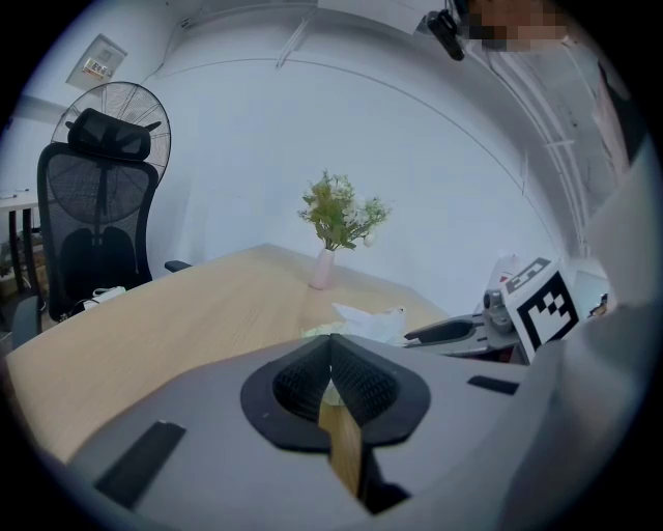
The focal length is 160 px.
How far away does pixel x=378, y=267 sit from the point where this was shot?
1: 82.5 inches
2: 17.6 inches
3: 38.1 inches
3: 38.1 inches
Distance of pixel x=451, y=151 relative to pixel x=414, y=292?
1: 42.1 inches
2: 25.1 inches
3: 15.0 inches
1: 42.1 inches
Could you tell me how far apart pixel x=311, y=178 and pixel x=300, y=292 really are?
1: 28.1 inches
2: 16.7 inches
1: 28.1 inches
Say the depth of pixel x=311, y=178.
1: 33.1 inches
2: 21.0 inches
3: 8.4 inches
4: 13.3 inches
1: 33.1 inches
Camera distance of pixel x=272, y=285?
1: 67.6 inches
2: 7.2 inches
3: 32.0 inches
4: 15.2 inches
4: 15.2 inches
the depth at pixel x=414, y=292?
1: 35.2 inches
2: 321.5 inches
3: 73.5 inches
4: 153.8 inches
1: 35.2 inches
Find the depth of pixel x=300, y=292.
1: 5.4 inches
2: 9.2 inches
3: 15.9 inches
3: 15.9 inches
